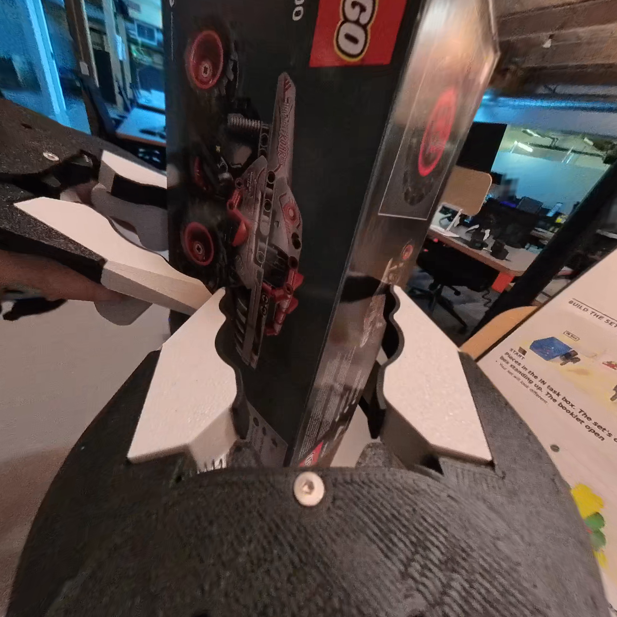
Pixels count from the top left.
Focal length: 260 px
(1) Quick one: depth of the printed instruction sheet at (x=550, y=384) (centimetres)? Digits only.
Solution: 27.2
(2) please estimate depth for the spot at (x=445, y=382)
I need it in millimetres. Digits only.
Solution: 77
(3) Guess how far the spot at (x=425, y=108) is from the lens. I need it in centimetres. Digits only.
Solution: 9.1
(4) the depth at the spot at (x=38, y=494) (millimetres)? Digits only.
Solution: 285
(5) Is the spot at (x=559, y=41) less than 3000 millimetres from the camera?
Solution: no
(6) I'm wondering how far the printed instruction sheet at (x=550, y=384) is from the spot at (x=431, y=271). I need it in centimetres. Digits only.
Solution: 206.9
